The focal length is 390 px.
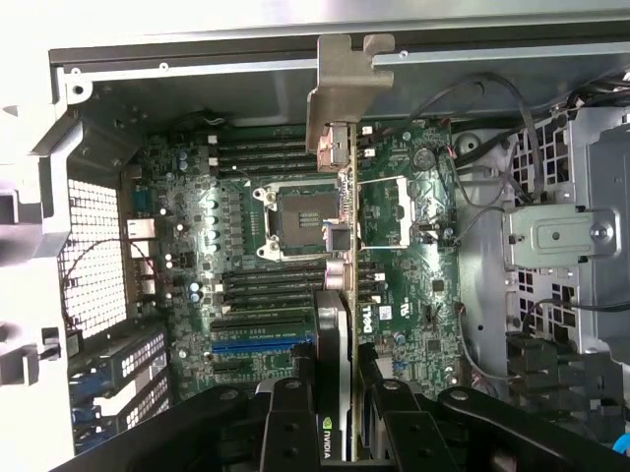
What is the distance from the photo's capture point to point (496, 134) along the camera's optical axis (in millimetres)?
391

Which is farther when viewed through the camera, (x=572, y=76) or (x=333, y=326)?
(x=572, y=76)

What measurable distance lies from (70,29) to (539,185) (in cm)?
33.5

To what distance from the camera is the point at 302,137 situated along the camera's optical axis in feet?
1.212

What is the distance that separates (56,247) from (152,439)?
18.9 cm

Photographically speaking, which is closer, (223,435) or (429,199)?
(223,435)

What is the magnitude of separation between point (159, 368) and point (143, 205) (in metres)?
0.151

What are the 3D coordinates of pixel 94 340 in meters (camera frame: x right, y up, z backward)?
(-0.157, -0.071, -0.274)

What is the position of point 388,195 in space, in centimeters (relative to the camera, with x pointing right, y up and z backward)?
(7.2, 4.4, -37.4)

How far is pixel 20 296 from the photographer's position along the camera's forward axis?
0.382 metres

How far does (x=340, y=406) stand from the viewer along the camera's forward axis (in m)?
0.134

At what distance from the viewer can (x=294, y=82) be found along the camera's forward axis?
0.270 metres

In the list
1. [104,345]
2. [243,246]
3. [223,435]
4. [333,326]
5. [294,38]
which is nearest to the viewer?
[223,435]

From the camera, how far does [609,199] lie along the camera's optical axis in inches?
12.00

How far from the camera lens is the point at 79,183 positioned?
10.51 inches

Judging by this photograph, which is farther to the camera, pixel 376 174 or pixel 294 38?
pixel 376 174

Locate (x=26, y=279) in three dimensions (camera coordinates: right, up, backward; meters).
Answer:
(-0.287, -0.039, -0.382)

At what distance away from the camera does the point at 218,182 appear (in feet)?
1.208

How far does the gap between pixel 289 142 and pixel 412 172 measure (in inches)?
4.78

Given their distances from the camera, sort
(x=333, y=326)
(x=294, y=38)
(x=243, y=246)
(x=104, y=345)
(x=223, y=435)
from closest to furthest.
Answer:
(x=223, y=435), (x=333, y=326), (x=294, y=38), (x=104, y=345), (x=243, y=246)

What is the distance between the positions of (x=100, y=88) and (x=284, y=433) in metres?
0.239

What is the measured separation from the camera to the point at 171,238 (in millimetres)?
368

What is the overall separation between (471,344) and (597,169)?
7.68 inches
